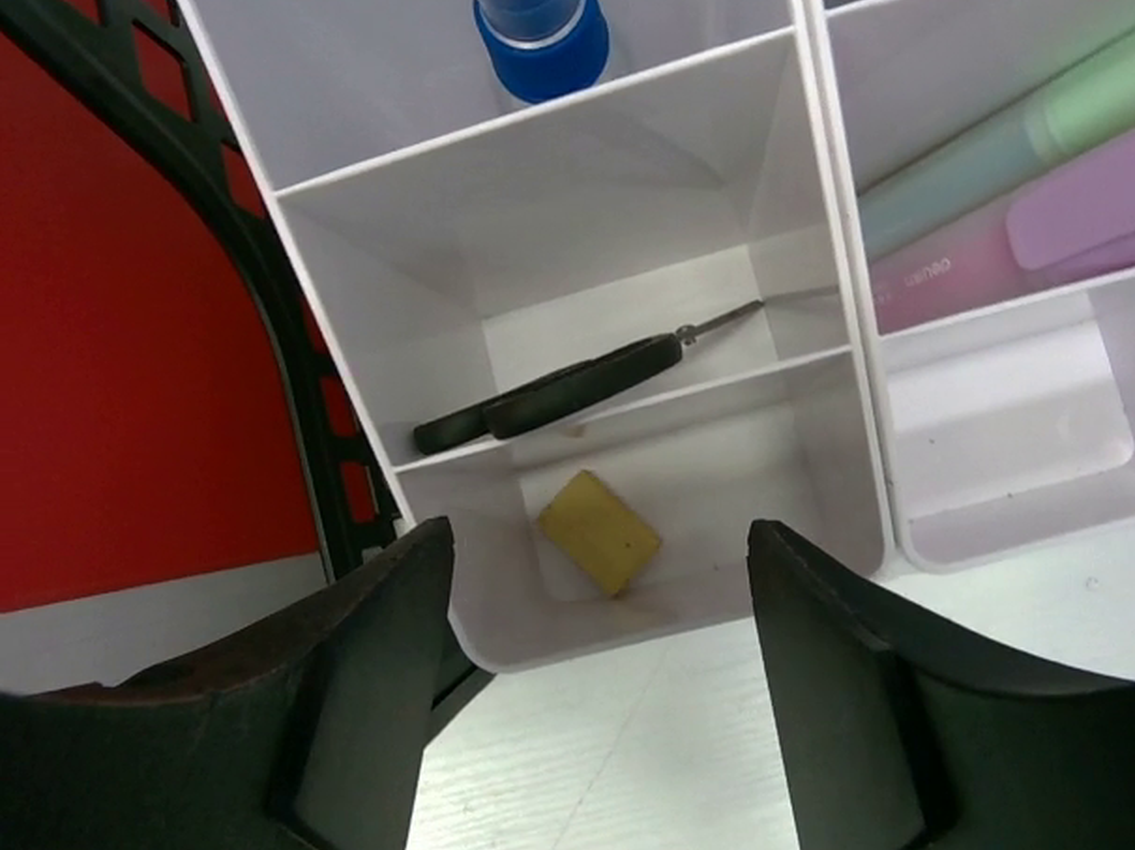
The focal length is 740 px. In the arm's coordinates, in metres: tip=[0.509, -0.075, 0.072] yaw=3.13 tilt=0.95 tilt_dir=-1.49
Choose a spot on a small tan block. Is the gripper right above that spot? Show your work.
Small tan block: at (589, 519)
Going straight down, the gripper lands at: (632, 529)
Offset right in the image ≈ -0.013 m
Offset up in the image ≈ 0.004 m
Image right, in the arm's axes = (cos(yaw), sin(yaw)) = (cos(3.13), sin(3.13)) = (-1.000, 0.012)
Image up, in the arm's axes = (-sin(yaw), cos(yaw)) = (-0.012, -1.000)
Move = offset right × image right + offset up × image up = -0.013 × (-1.000, 0.012) + 0.004 × (-0.012, -1.000) = (0.013, -0.004) m
Target = tip + move = (0.509, -0.075) + (0.013, -0.004) = (0.522, -0.079) m
Length of the move = √(0.013² + (-0.004)²) = 0.014 m
Lined up (within 0.02 m)? 0.014 < 0.02, so yes
